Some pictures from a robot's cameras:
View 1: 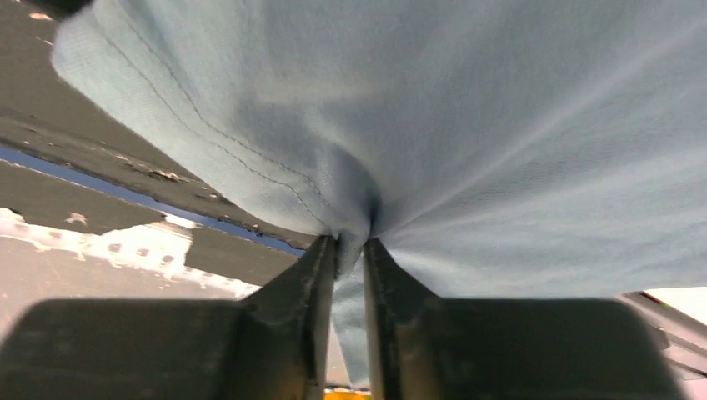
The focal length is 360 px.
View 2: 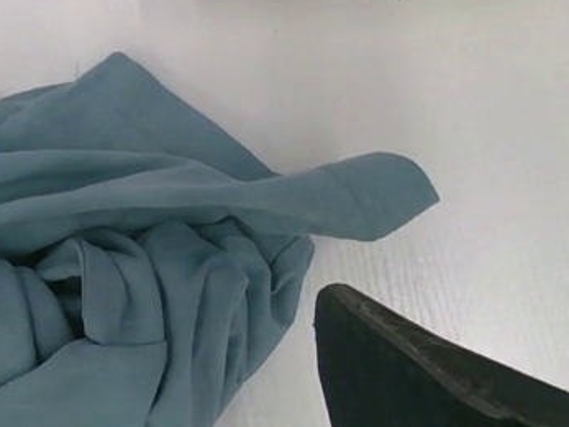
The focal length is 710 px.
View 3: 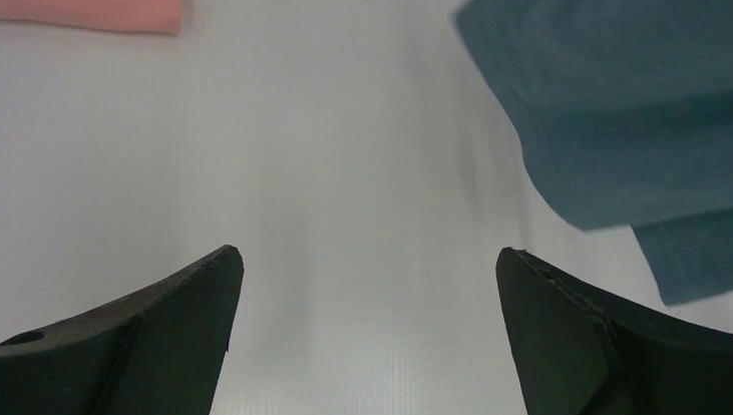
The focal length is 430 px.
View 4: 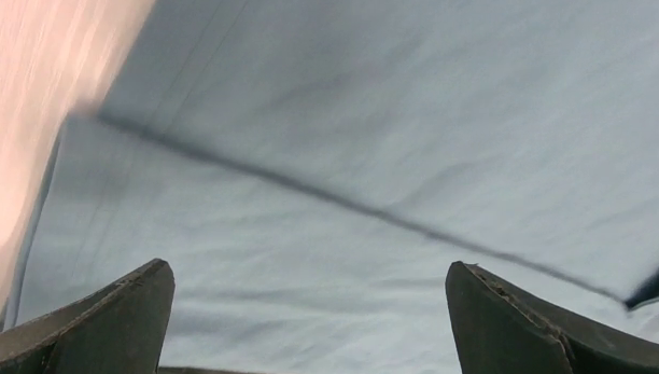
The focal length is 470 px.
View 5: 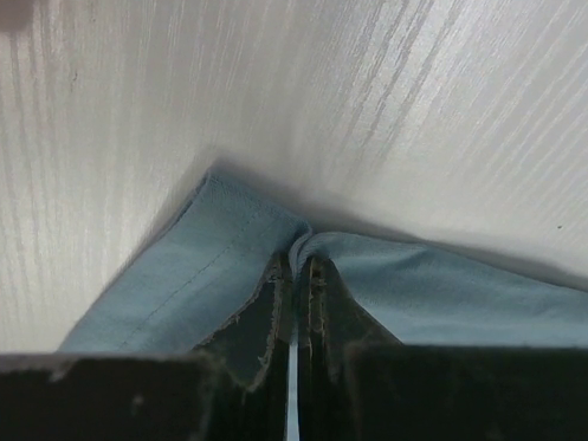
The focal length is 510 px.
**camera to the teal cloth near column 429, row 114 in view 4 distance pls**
7.9 in

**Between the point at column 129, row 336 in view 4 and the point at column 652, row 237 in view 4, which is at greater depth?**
the point at column 652, row 237 in view 4

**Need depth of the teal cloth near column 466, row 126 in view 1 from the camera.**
3.9 in

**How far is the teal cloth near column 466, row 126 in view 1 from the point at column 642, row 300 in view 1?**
7.1 in

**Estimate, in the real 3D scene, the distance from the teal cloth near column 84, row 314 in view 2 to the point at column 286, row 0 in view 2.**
7.1 in

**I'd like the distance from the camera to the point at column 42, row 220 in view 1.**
5.6 in

